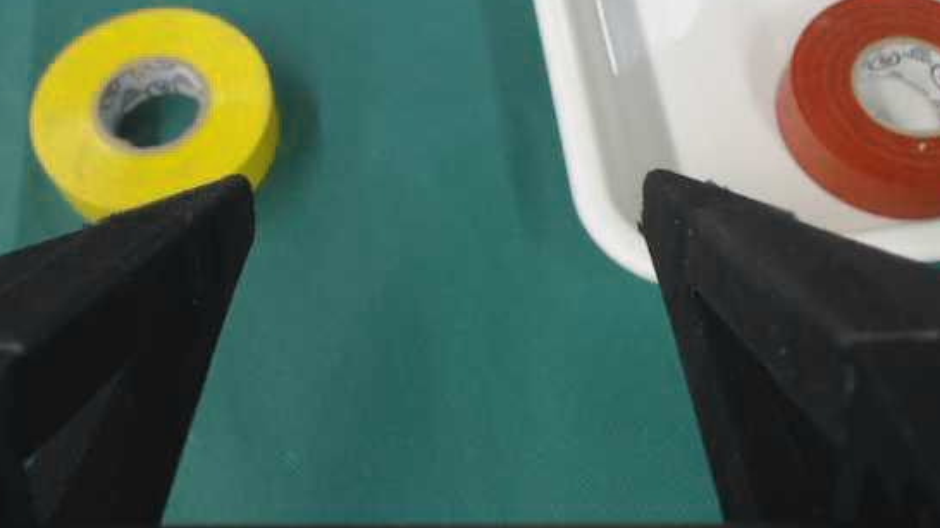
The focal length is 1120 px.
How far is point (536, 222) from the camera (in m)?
0.341
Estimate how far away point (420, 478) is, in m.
0.303
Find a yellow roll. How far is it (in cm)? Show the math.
Position in the image: (152, 52)
Edge pixels: (32, 133), (271, 83)
Apparent span = √((271 - 32)² + (133 - 83)²) = 244 px
True span ≈ 7.2 cm
Distance from the camera = focal length × true span / apparent span = 1120 × 7.2 / 244 = 33.0 cm
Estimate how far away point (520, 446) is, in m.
0.307
